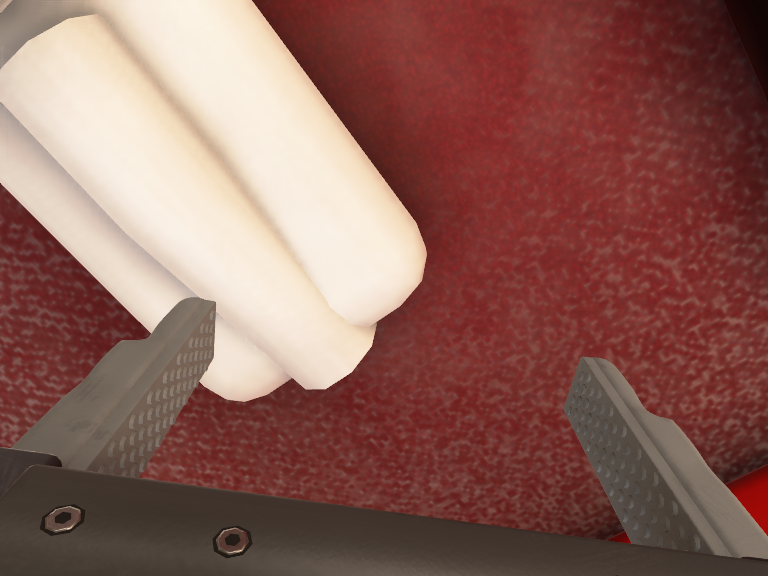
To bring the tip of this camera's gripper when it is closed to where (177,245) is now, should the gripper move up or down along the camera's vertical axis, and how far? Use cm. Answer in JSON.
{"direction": "up", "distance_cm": 3.7}

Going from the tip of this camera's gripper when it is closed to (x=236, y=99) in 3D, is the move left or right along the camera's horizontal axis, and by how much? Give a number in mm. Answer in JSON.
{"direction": "left", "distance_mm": 58}

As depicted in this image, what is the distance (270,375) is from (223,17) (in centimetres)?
14.7

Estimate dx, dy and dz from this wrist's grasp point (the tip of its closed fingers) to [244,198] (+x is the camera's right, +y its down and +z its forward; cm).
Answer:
(-5.8, -5.6, 4.3)

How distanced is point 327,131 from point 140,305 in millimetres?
110

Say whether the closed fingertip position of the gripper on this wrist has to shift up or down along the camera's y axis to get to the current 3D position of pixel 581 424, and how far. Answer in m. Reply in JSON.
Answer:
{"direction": "down", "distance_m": 0.019}

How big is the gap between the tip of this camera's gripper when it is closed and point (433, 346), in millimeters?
139

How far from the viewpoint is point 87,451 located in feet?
0.308

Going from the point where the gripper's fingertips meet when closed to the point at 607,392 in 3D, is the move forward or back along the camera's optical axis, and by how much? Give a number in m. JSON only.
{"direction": "back", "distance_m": 0.020}

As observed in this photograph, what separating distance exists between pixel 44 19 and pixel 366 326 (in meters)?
0.167

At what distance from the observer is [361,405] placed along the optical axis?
0.315m

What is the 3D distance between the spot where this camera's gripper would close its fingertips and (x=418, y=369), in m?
0.145

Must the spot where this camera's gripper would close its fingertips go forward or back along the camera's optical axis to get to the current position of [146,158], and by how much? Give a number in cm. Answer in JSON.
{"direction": "forward", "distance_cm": 2.0}

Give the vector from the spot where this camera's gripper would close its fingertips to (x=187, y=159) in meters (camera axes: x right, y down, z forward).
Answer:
(-0.074, -0.067, 0.026)

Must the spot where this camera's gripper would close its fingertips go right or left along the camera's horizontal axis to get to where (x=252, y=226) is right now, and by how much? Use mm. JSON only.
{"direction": "left", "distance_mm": 54}

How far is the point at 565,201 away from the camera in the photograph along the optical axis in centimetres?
26.7

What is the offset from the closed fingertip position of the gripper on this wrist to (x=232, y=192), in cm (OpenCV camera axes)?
(-6.1, -5.7, 3.8)

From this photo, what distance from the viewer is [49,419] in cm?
9.9

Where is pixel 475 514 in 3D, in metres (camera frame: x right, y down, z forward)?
(0.059, 0.147, 0.345)

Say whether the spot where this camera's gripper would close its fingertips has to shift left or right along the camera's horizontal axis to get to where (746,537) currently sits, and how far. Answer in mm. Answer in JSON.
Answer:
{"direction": "right", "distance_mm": 64}
